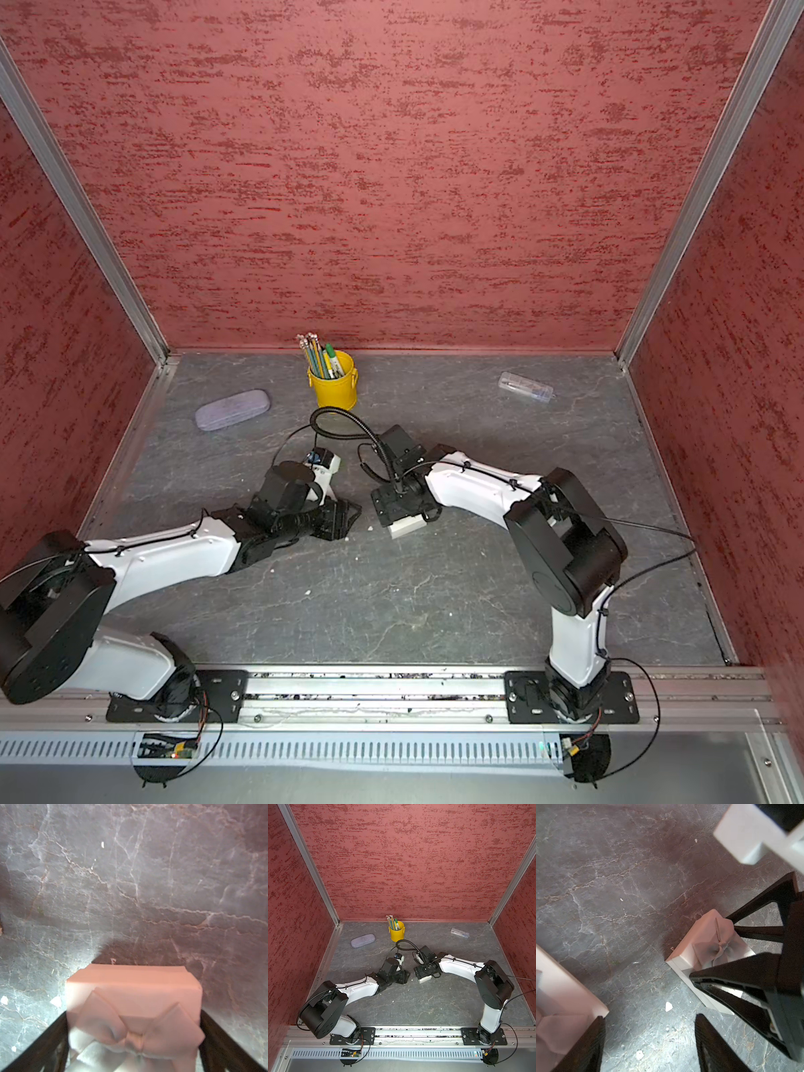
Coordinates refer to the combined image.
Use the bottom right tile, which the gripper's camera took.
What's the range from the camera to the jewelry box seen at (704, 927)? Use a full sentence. Along the camera's viewing axis, the jewelry box seen at (704, 927) is 162 mm out.
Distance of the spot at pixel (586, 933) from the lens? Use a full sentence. The camera is separated from the spot at pixel (586, 933) by 140 mm.
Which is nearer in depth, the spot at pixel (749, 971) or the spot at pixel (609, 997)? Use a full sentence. Out of the spot at pixel (749, 971) and the spot at pixel (609, 997), closest to the camera is the spot at pixel (749, 971).
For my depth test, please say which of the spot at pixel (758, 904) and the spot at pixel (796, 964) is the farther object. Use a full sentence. Of the spot at pixel (758, 904) and the spot at pixel (796, 964), the more remote from the camera is the spot at pixel (758, 904).
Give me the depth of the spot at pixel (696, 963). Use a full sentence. From where the picture was taken, the spot at pixel (696, 963) is about 147 mm away.
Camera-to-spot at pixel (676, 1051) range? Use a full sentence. In this image, the depth of the spot at pixel (676, 1051) is roughly 154 mm.
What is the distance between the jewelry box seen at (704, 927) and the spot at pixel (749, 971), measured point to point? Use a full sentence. Taking depth into account, the jewelry box seen at (704, 927) and the spot at pixel (749, 971) are 74 mm apart.
